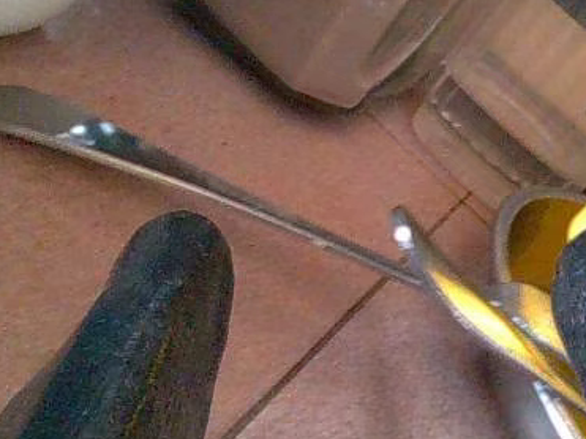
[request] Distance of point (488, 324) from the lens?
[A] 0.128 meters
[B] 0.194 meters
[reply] [A] 0.128 meters
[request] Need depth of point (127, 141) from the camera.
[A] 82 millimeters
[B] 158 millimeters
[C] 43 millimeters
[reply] [B] 158 millimeters
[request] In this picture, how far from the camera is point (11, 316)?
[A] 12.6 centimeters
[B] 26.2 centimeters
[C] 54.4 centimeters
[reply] [A] 12.6 centimeters
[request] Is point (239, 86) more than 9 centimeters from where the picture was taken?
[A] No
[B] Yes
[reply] [B] Yes
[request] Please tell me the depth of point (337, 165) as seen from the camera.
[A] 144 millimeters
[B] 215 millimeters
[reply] [B] 215 millimeters
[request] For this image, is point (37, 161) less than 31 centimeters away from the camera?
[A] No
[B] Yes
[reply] [B] Yes
